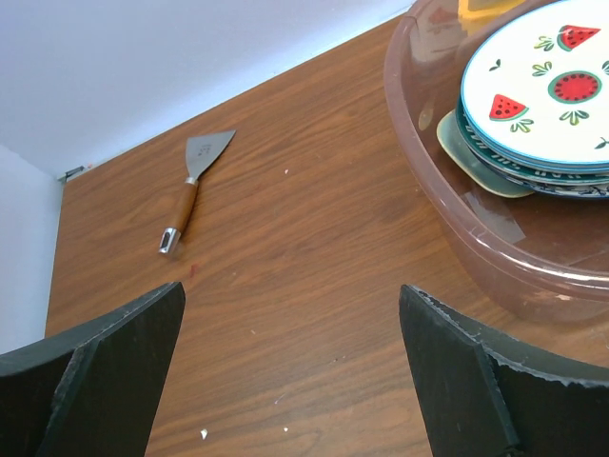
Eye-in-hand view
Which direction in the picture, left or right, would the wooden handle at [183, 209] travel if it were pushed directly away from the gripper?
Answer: Left
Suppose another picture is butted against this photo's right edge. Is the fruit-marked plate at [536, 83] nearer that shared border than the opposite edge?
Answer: Yes
